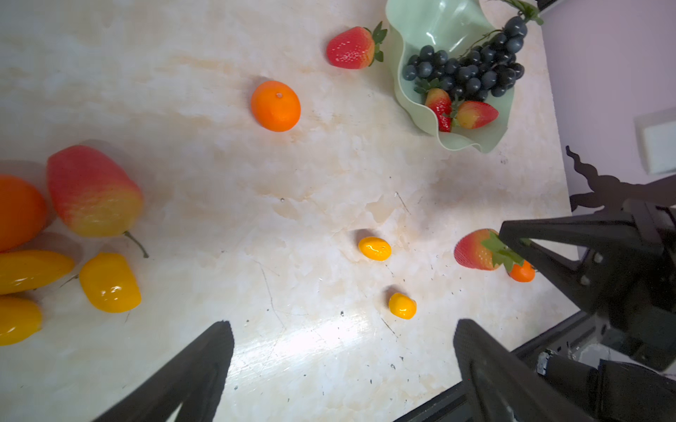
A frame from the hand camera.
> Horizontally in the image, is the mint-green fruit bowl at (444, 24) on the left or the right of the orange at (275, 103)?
right
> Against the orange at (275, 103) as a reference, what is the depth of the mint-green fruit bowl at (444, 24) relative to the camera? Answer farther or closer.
farther
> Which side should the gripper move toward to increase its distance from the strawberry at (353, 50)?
left
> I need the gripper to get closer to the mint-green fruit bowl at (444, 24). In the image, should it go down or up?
up
